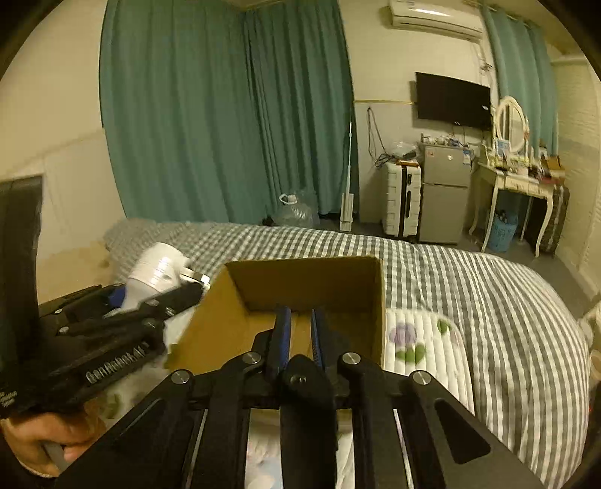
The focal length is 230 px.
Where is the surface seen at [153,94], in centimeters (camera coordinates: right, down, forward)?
(-80.4, -86.1, 85.5)

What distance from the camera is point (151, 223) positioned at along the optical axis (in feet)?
2.53

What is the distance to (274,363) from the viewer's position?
0.08 m

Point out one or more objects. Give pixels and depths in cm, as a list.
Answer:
- box [210, 331]: 28.0 cm
- grey checked bedspread [488, 293]: 31.5 cm
- white flowered quilt [417, 339]: 28.8 cm

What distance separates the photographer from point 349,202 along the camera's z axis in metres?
2.07

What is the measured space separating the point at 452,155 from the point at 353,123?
0.91 m

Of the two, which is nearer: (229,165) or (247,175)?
(229,165)

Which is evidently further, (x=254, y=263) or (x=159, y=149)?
(x=159, y=149)

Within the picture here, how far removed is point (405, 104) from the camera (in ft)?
5.04

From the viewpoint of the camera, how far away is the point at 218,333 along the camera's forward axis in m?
0.29

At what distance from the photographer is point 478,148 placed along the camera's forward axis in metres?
1.43

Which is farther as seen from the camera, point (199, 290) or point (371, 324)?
point (371, 324)

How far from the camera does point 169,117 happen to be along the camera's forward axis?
3.355 feet

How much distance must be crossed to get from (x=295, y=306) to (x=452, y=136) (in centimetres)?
206.4

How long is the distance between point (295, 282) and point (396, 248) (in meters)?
0.26

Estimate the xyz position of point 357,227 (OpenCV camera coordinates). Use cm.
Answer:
(53.8, -23.9, 212.6)

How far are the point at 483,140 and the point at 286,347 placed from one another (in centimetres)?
233.5

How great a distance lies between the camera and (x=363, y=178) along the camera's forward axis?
2011 millimetres
